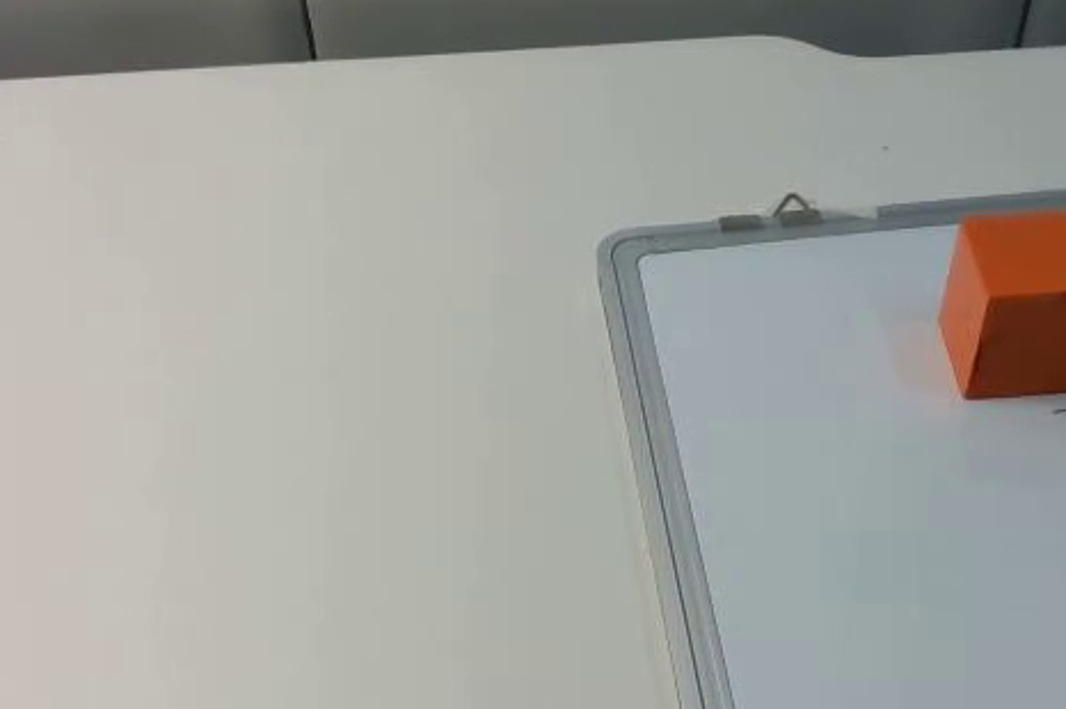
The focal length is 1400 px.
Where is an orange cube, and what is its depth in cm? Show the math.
Location: (1035, 289)
Endpoints: (1025, 213), (1035, 394)
Size in pixels = sqrt((1035 - 1025)^2 + (394 - 213)^2) = 181 px
Physical size: about 6.8 cm
Depth = focal length * physical size / size in pixels = 1400 * 6.8 / 181 = 52.6 cm
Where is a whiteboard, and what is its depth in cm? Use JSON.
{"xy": [1023, 632], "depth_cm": 47.3}
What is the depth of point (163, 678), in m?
0.47
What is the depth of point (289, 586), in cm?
49.7
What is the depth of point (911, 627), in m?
0.48
